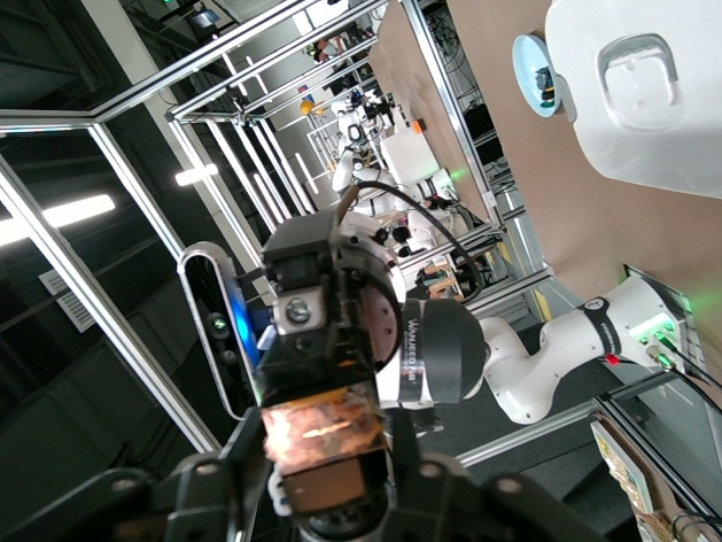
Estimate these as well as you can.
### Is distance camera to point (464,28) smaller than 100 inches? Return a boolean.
True

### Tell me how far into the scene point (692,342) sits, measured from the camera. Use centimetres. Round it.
88 centimetres.

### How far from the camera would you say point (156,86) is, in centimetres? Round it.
136 centimetres.

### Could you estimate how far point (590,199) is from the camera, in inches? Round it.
41 inches.

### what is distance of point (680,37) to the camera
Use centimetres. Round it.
37 centimetres.

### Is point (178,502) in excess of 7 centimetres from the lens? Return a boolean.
True

